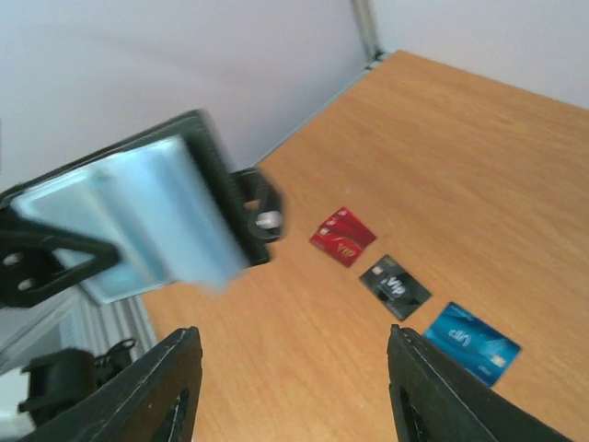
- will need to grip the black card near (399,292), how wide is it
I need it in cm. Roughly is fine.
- Around 5 centimetres across.
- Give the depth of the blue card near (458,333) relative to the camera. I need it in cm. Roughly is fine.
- Estimated at 41 centimetres.
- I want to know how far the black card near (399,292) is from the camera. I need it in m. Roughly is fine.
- Somewhere near 0.47 metres.
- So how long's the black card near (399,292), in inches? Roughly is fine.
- About 3 inches.
